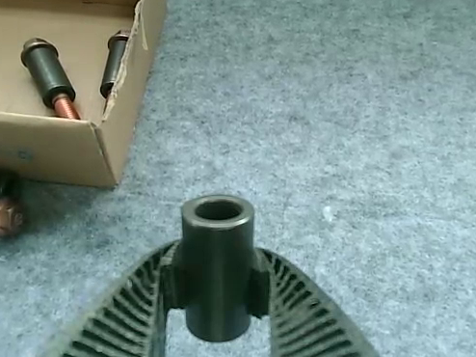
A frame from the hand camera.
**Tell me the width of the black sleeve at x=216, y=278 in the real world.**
around 1.9 cm

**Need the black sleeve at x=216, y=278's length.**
around 3.8 cm

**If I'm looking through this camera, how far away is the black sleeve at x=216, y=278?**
around 10.2 cm

